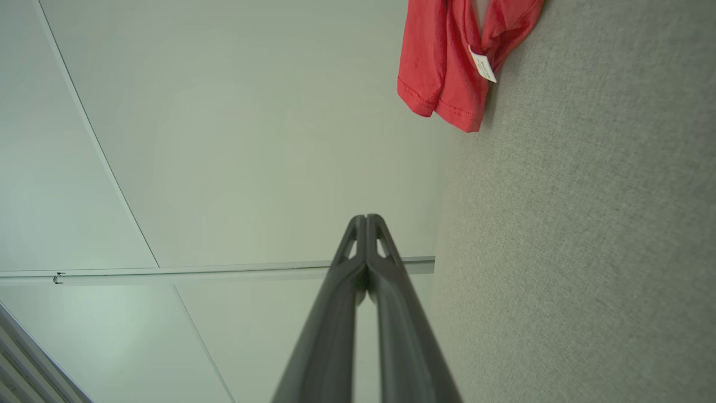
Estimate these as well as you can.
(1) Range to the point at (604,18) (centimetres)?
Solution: About 12.1 centimetres from the camera.
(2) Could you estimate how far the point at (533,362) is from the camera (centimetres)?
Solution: Around 19.6 centimetres.
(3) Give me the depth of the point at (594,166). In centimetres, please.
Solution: That's 13.6 centimetres.
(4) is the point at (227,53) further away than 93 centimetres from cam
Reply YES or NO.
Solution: NO
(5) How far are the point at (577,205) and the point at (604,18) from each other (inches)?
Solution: Approximately 3.6 inches.
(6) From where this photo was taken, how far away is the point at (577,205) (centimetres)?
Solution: It's roughly 14.8 centimetres from the lens.
